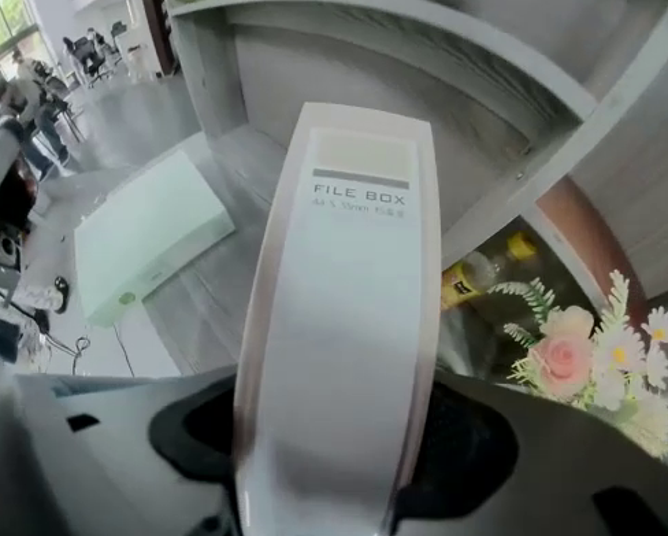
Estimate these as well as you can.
- How distant is the file box at pixel (352, 292) from the surface at (464, 93)?
- 25.4 centimetres
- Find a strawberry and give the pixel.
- not found
